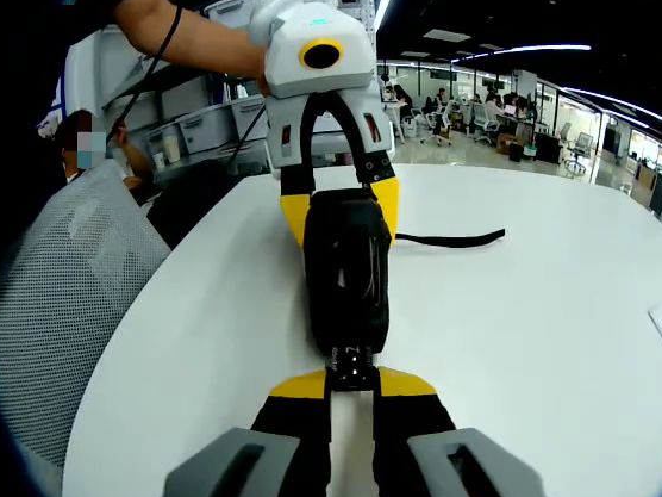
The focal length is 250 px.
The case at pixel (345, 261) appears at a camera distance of 129 millimetres.
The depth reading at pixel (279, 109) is 166 millimetres.
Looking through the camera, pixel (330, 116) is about 1024 millimetres away.
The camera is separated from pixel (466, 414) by 104 millimetres.
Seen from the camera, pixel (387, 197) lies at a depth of 176 millimetres.
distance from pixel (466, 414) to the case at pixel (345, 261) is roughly 112 millimetres
